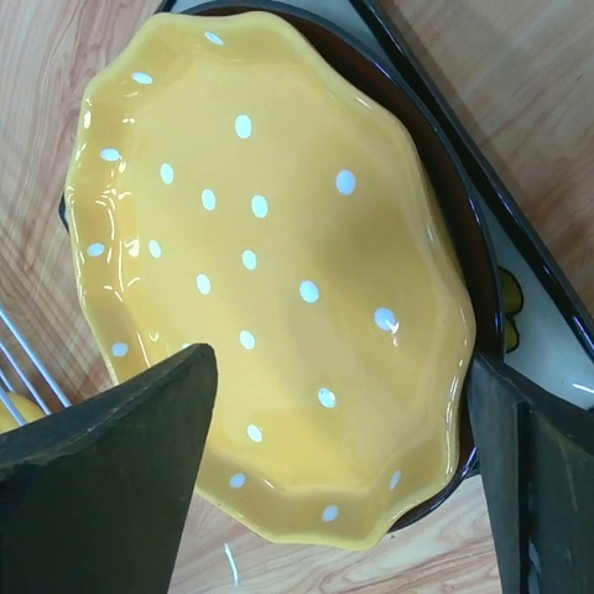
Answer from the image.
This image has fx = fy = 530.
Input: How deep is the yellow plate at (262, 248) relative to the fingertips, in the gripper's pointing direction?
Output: 5.3 centimeters
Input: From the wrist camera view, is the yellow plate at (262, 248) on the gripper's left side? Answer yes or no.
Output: yes
